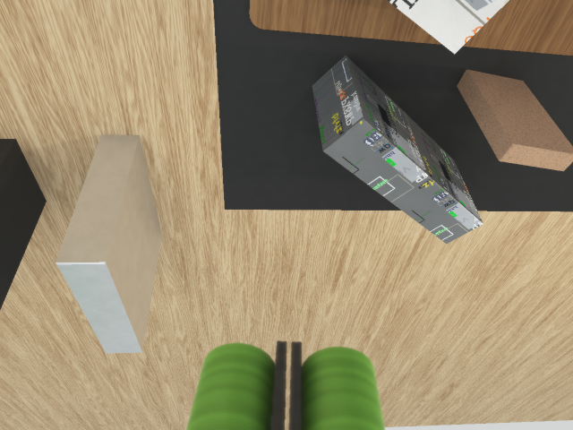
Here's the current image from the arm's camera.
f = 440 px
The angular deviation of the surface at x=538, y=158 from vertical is 90°.
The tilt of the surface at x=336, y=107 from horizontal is 90°.
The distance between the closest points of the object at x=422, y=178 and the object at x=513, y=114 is 0.042 m.
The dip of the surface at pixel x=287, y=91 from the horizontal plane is 0°.
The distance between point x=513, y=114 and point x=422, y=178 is 0.076 m.
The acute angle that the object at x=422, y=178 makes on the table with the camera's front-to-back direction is 43°.
